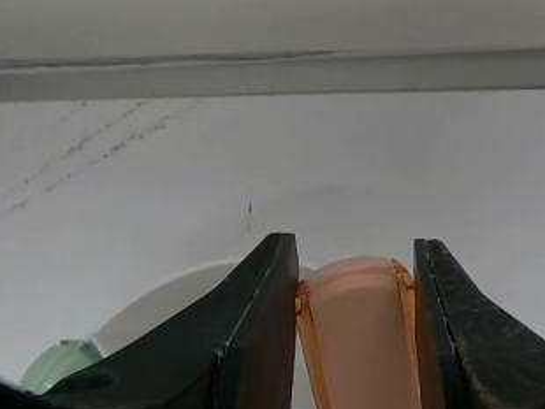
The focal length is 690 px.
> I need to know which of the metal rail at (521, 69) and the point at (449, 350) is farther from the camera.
The metal rail at (521, 69).
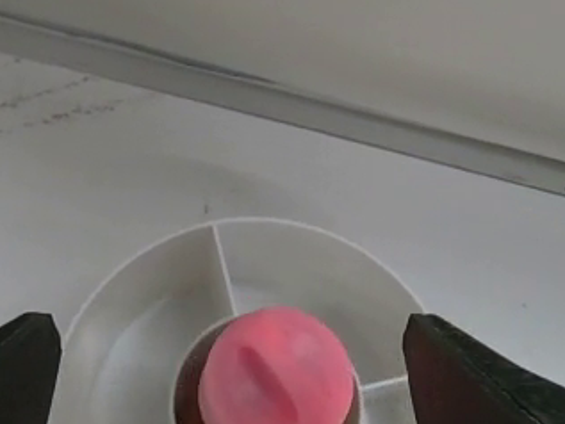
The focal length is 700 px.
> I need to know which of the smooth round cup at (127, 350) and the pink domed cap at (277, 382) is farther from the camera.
The smooth round cup.
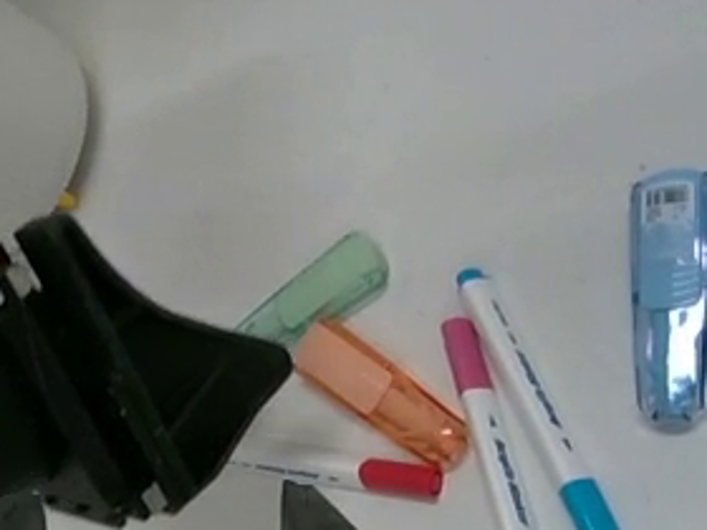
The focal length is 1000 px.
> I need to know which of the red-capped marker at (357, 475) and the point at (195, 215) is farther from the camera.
The point at (195, 215).
